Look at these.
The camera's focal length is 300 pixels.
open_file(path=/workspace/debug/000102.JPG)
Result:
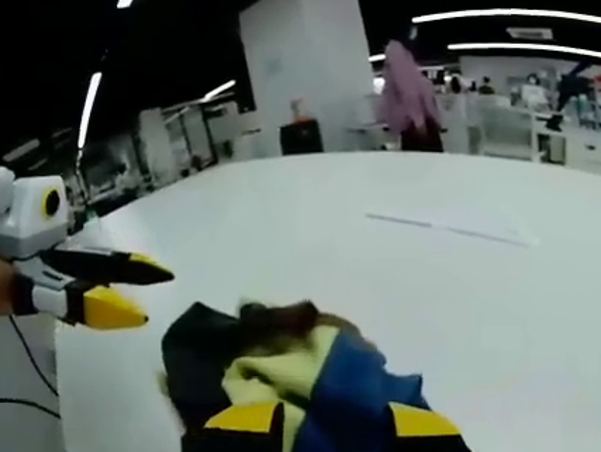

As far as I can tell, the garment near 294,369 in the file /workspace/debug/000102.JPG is 169 millimetres from the camera.
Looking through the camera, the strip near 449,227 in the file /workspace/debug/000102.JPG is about 423 millimetres away.
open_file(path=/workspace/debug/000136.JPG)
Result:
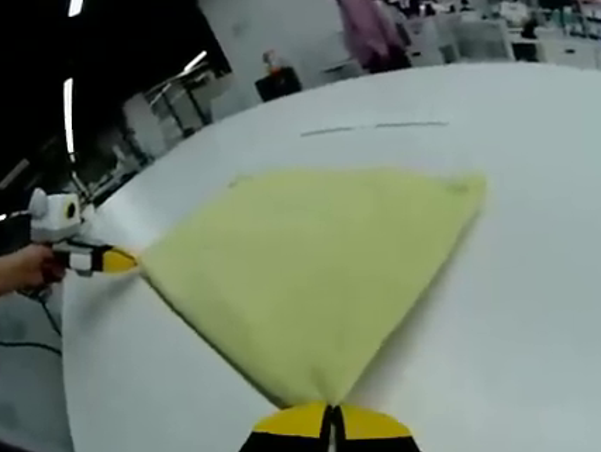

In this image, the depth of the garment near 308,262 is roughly 203 millimetres.
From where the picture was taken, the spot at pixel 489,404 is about 93 millimetres away.
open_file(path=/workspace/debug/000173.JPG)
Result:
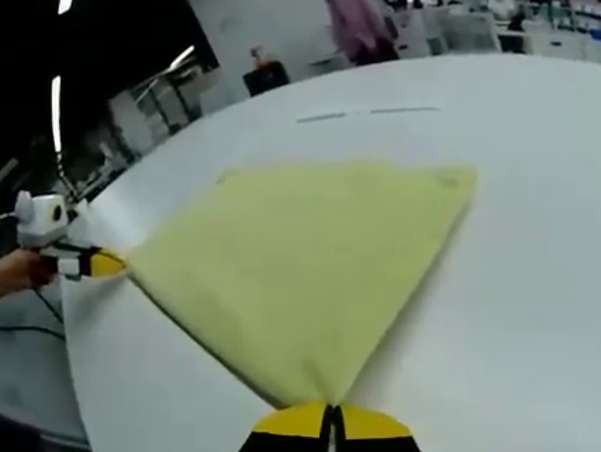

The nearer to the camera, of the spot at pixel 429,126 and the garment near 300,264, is the garment near 300,264.
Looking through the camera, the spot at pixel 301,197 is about 287 millimetres away.
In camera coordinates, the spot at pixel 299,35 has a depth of 2663 millimetres.
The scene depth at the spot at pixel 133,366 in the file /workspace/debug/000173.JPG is 208 millimetres.
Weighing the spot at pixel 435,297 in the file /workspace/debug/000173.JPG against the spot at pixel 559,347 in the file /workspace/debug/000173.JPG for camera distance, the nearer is the spot at pixel 559,347 in the file /workspace/debug/000173.JPG.
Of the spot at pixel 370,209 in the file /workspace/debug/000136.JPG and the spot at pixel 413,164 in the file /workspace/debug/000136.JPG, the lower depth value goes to the spot at pixel 370,209 in the file /workspace/debug/000136.JPG.
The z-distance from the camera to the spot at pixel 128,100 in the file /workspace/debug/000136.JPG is 4355 millimetres.
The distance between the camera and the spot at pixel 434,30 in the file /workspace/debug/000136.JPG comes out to 1738 millimetres.
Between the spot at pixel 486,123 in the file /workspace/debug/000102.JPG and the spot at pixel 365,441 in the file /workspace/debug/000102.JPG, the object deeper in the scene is the spot at pixel 486,123 in the file /workspace/debug/000102.JPG.
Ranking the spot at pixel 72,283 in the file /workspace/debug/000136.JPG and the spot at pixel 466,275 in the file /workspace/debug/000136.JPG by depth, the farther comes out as the spot at pixel 72,283 in the file /workspace/debug/000136.JPG.
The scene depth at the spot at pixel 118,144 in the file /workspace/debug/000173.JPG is 4491 millimetres.
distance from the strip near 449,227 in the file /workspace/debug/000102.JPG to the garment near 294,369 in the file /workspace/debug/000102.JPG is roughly 357 millimetres
